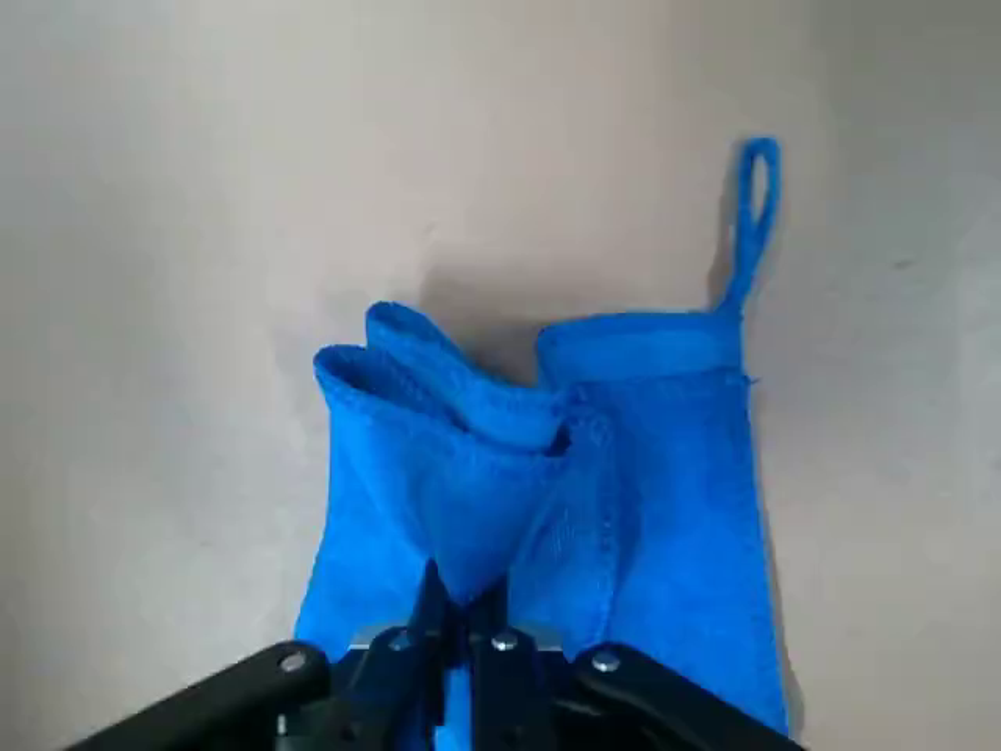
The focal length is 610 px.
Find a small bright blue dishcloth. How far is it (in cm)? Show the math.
Location: (596, 485)
Endpoints: (331, 440), (750, 435)
Size in the image = sqrt((750 - 331)**2 + (440 - 435)**2) = 419 px
Physical size ~ 12.0 cm
Distance from the camera = focal length * physical size / size in the image = 610 * 12.0 / 419 = 17.5 cm
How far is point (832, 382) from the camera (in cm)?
17.0
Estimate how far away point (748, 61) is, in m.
0.158
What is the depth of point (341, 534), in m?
0.181
